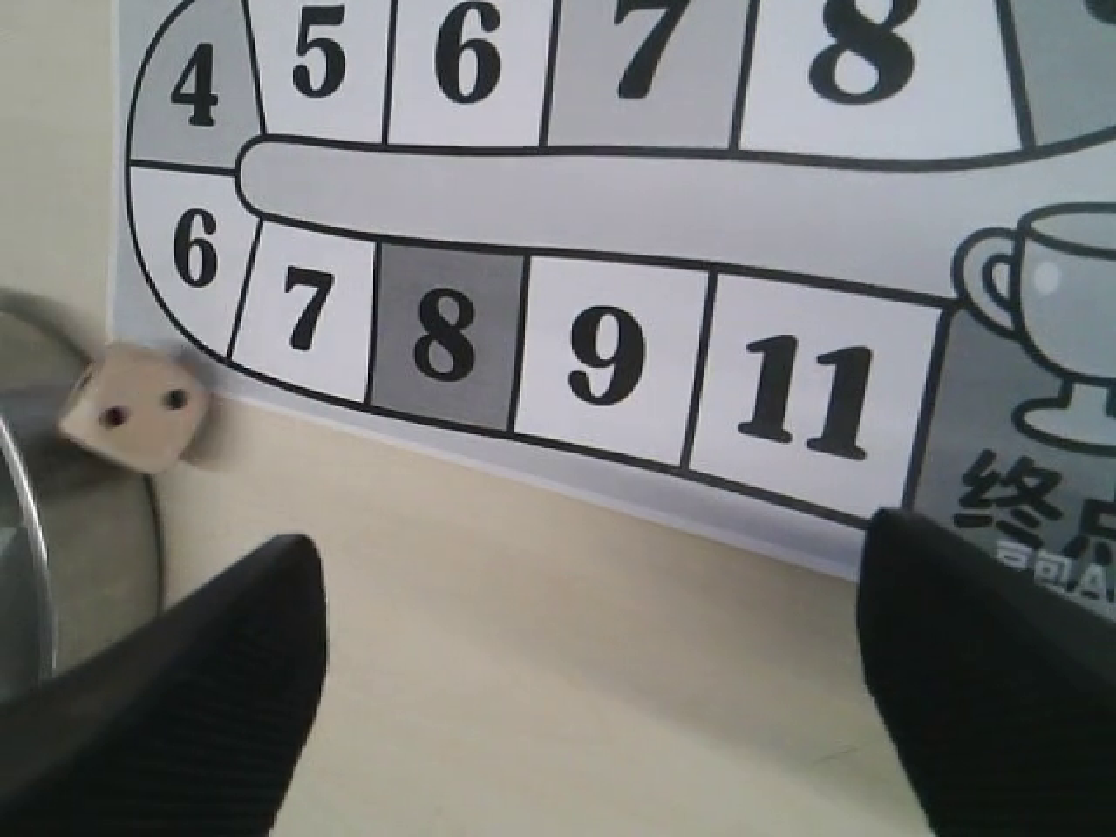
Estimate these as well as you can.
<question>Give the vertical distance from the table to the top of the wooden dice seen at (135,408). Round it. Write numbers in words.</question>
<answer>three centimetres</answer>
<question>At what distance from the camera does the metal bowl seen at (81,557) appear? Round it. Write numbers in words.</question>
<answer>twenty-five centimetres</answer>
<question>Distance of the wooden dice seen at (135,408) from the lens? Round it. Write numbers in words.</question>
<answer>twenty-five centimetres</answer>
